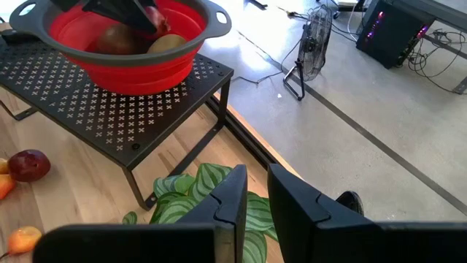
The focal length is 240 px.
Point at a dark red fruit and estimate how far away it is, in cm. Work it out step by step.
Position in the image: (30, 163)
Edges: (29, 150), (29, 181)
Span in pixels = 181 - 150 = 31 px
True span ≈ 4.5 cm
Depth = focal length * true span / span in pixels = 240 * 4.5 / 31 = 34.8 cm
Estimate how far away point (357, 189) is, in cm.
140.6
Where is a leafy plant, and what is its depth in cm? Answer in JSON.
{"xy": [182, 190], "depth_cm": 26.7}
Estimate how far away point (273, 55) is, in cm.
226.6
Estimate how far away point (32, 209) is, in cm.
33.0
